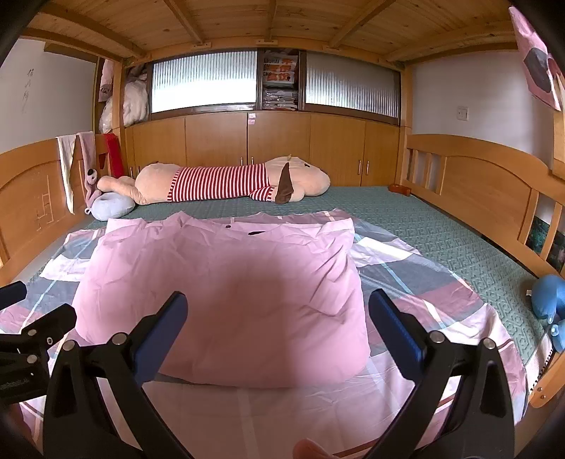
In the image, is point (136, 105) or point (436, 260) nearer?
point (436, 260)

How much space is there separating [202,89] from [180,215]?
3.829 feet

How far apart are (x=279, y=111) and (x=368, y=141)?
0.63m

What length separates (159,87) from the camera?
3.335 feet

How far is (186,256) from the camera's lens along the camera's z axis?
0.28m

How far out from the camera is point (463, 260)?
1.661 ft

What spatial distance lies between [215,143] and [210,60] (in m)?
0.59

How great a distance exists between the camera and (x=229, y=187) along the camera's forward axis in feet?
3.37

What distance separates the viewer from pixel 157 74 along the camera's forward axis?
973 millimetres

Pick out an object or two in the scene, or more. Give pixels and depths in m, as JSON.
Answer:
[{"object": "large pink garment", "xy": [226, 290], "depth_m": 0.243}]

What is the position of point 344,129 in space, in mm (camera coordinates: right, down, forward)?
(418, -656, 1245)

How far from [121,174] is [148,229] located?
3.591 feet

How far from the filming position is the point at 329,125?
48.15 inches

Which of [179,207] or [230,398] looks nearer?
[230,398]

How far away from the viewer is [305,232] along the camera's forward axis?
0.27 m

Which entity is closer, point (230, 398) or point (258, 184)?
point (230, 398)

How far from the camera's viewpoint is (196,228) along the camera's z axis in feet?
1.08

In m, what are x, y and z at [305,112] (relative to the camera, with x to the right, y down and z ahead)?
(0.154, -0.730, 1.180)
